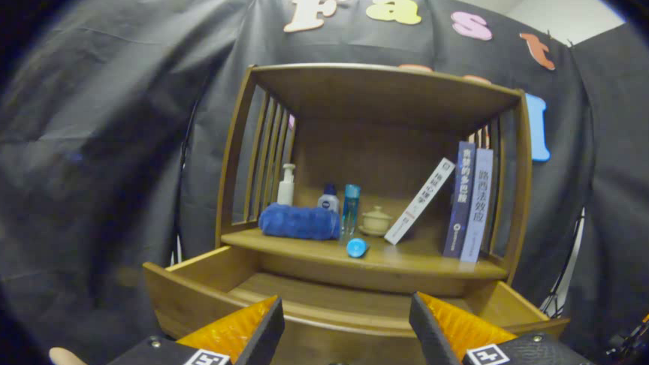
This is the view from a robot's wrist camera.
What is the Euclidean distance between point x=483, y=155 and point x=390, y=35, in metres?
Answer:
Roughly 0.702 metres in a straight line.
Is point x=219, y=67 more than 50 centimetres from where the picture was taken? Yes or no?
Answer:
Yes
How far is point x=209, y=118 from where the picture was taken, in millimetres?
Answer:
Depth: 793 millimetres.
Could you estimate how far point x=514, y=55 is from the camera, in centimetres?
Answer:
Somewhere near 66.8 centimetres.
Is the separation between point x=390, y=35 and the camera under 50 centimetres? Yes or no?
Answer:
No
